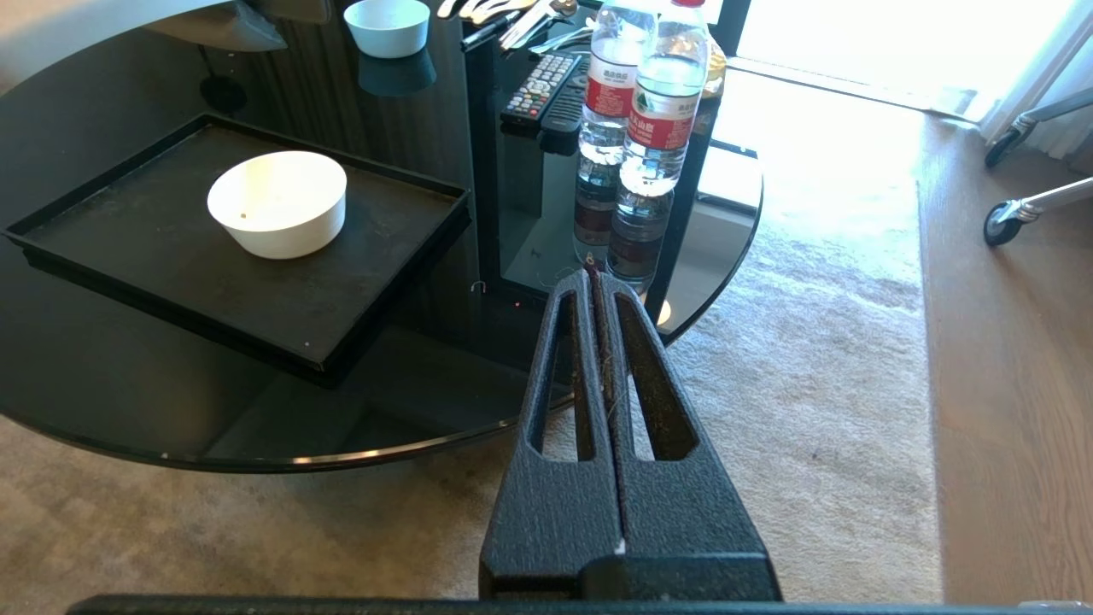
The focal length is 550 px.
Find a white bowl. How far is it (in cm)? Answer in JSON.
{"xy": [278, 193], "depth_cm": 54.4}
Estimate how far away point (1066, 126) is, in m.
1.442
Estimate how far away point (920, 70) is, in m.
1.694
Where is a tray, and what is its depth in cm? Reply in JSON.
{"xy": [126, 237], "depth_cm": 51.7}
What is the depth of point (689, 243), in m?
0.557
